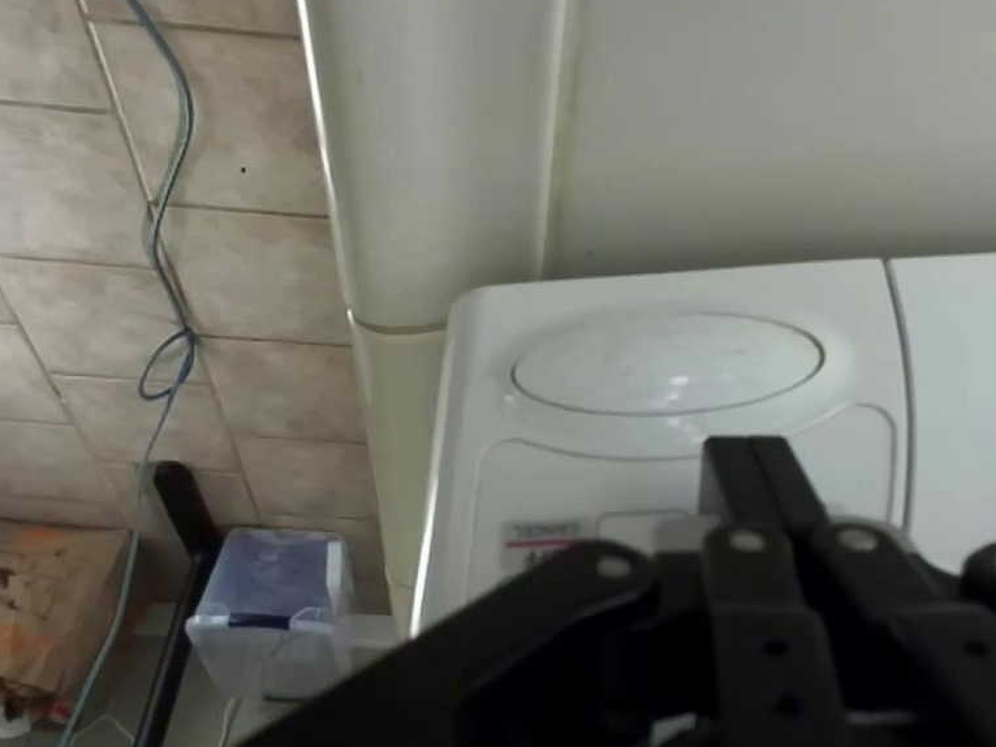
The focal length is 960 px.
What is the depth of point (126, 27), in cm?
121.7
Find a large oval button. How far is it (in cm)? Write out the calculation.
Location: (668, 365)
Edge pixels: (511, 365), (823, 365)
Span in the image = 823 - 511 = 312 px
True span ≈ 6.5 cm
Depth = focal length · true span / span in the image = 960 · 6.5 / 312 = 20.0 cm
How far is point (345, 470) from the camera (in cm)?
198.9
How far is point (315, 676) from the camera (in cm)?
229.9
